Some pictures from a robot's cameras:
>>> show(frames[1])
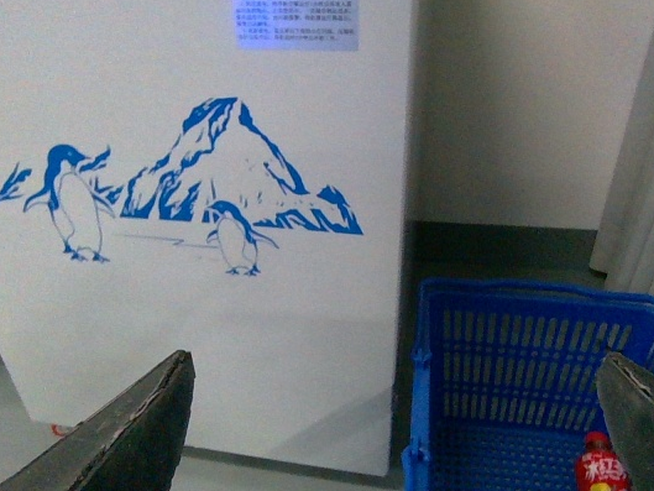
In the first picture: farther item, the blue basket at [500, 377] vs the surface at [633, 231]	the surface at [633, 231]
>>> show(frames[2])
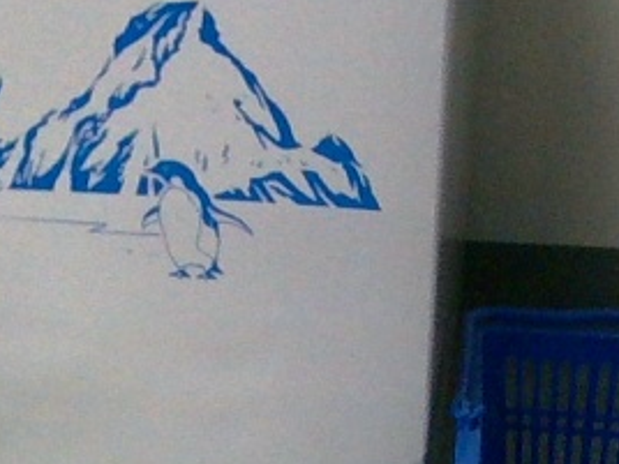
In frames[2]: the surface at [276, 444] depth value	0.658 metres
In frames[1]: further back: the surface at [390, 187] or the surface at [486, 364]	the surface at [486, 364]
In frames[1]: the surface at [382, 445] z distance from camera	0.669 metres
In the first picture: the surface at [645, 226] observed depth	0.833 metres
